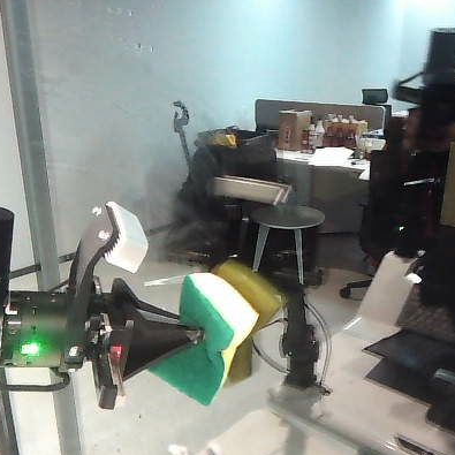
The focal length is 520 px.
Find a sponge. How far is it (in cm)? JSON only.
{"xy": [210, 338], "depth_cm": 44.1}
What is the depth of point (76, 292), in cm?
39.2
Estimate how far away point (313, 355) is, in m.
1.15
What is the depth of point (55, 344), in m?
0.38
